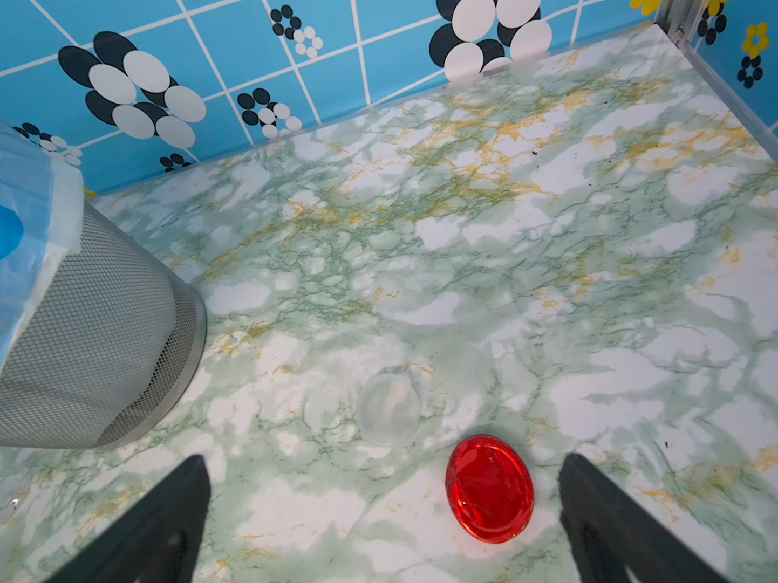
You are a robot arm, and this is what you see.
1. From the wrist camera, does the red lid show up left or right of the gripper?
Right
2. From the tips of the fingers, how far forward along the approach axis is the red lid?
10.8 centimetres
